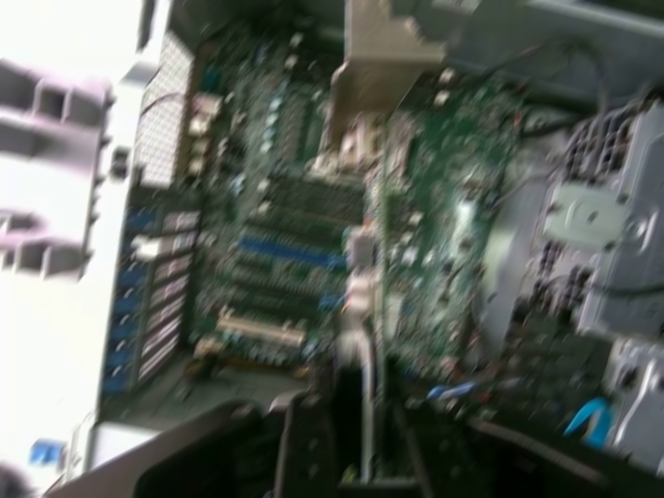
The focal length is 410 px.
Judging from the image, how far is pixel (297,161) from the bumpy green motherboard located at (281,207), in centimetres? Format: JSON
{"estimate_cm": 4.8}
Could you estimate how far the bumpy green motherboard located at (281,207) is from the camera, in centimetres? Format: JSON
{"estimate_cm": 40.0}
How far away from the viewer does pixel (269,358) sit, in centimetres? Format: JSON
{"estimate_cm": 41.3}
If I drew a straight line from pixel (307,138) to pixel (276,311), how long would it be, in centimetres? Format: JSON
{"estimate_cm": 17.3}
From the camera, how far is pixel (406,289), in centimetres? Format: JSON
{"estimate_cm": 41.3}
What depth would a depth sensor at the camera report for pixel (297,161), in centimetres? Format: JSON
{"estimate_cm": 39.7}
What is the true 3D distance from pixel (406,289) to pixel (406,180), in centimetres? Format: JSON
{"estimate_cm": 10.8}
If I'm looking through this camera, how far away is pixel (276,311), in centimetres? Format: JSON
{"estimate_cm": 41.1}
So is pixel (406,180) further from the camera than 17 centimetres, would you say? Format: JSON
{"estimate": true}
